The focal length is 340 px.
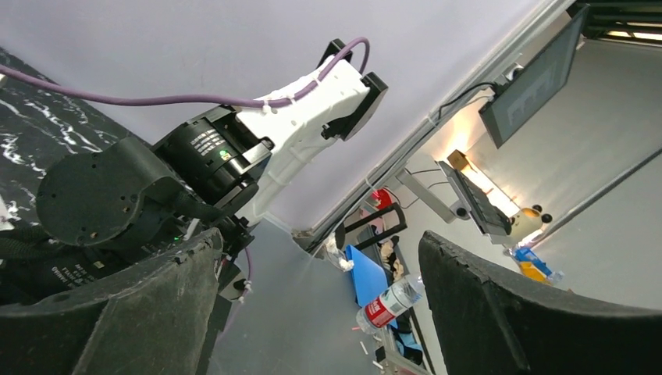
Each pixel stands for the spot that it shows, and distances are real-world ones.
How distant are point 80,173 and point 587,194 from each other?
10.498 ft

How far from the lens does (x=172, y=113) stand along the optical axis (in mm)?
756

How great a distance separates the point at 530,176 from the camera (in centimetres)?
304.8

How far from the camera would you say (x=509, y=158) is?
11.043 feet

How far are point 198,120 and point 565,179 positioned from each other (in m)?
3.26

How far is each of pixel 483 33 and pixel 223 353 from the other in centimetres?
79.0

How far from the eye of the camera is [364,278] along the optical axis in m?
0.98

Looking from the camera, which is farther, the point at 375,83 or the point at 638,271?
the point at 638,271

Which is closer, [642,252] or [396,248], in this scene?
[642,252]

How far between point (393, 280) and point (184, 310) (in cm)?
279.0

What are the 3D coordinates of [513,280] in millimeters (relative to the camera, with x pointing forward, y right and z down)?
(86, 49, 23)

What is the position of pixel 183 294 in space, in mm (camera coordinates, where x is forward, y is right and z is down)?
(104, -44, 32)

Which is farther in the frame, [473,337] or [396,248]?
[396,248]

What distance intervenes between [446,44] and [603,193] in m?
2.53

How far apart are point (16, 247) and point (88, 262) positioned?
0.05m

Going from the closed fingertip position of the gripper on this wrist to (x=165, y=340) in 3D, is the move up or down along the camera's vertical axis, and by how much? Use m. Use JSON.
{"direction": "down", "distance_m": 0.024}

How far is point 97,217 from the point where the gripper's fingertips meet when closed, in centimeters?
13.7

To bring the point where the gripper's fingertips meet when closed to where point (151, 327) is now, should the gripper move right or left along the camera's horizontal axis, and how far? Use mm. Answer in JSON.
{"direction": "left", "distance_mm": 42}

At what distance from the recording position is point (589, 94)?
3.06 m

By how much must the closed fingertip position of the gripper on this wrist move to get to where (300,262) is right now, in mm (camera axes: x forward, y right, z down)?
(689, -59, 159)

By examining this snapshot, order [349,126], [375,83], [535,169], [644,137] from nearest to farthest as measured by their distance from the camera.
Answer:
1. [375,83]
2. [349,126]
3. [644,137]
4. [535,169]

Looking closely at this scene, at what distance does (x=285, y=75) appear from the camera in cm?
73.3

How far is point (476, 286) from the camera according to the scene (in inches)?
3.54

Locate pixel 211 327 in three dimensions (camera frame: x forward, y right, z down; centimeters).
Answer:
(53.2, -17.9, 21.7)

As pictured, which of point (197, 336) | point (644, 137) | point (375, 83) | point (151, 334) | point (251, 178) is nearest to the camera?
point (151, 334)

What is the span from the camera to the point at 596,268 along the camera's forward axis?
7.279ft

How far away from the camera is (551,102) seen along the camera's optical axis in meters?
3.35
